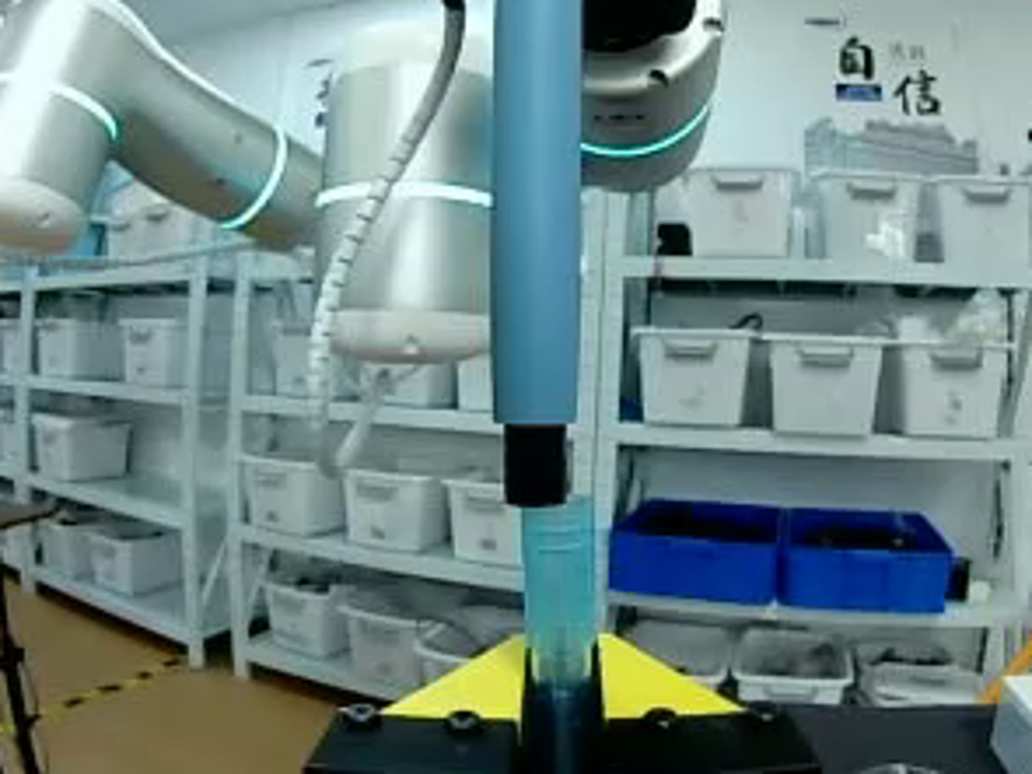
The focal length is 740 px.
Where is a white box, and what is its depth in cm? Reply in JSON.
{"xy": [820, 376], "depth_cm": 163.3}
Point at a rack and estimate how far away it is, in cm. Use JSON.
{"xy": [197, 502], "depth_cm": 242.1}
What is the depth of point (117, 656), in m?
2.129
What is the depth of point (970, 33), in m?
2.084
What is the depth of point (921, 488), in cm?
211.0
